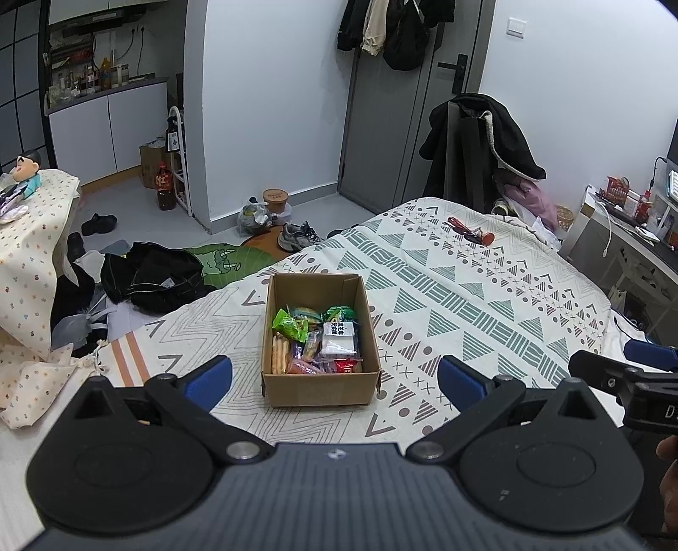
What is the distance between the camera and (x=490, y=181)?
108.1 cm

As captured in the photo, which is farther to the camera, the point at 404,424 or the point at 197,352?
the point at 197,352

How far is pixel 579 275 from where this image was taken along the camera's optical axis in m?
0.770

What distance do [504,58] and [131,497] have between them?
5.266 feet

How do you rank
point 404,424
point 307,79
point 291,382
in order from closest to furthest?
point 291,382
point 404,424
point 307,79

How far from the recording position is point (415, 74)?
1343 mm

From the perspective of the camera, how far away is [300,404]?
0.423 meters

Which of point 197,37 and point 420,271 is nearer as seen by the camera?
point 420,271

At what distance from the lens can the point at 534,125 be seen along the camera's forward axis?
104.5 cm

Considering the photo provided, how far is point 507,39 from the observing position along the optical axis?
923mm

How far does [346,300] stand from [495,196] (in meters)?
0.904

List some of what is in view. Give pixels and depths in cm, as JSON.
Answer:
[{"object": "patterned bedspread", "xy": [466, 297], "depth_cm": 66.6}]

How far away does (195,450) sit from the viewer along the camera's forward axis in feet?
0.182

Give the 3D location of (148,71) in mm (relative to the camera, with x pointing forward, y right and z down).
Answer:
(1995, -1686, -1903)

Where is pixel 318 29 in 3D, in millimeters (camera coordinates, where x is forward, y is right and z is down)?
(1260, -88, -1320)

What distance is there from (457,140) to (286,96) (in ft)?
3.067

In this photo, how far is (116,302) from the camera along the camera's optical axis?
926 millimetres

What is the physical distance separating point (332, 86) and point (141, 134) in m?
1.576
